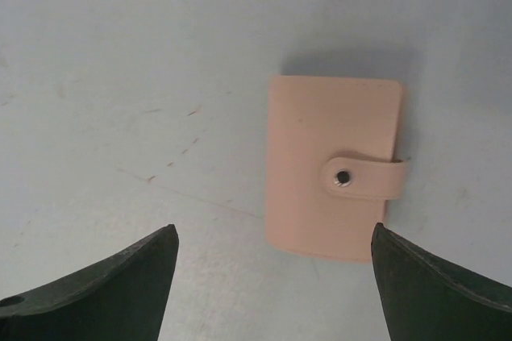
Exceeds 0.2 m in width: the card holder located at (335, 173)? True or false?
false

